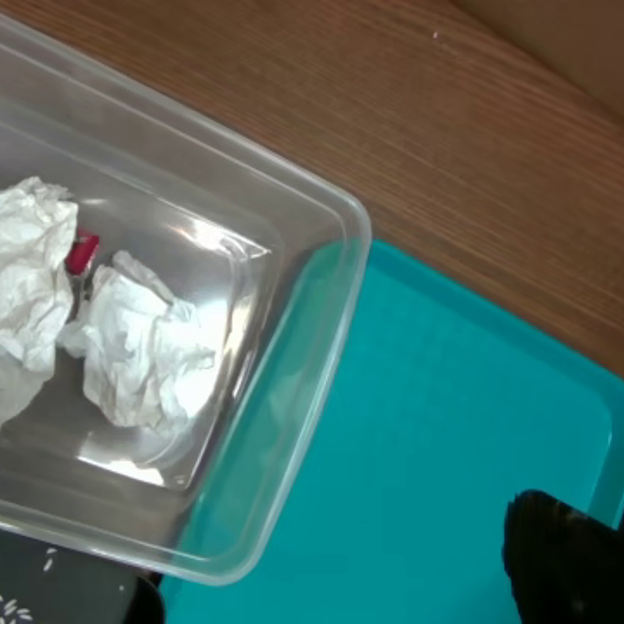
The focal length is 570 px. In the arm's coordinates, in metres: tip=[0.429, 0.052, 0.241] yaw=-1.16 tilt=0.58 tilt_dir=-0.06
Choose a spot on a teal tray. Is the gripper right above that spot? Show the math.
Teal tray: at (474, 415)
Spot straight below the gripper: (119, 396)
Gap right in the image ≈ 0.251 m
Gap up in the image ≈ -0.020 m
Image right, in the arm's axes = (cos(yaw), sin(yaw)) = (cos(-1.16), sin(-1.16)) = (0.399, -0.917)
Image up, in the arm's axes = (-sin(yaw), cos(yaw)) = (0.917, 0.399)
Move = gap right × image right + gap up × image up = 0.251 × (0.399, -0.917) + (-0.020) × (0.917, 0.399) = (0.082, -0.238) m
Goal = tip + move = (0.429, 0.052) + (0.082, -0.238) = (0.511, -0.186) m
Length of the move = √(0.082² + (-0.238)²) = 0.252 m
Lined up (within 0.02 m)? 0.252 ≥ 0.02, so no
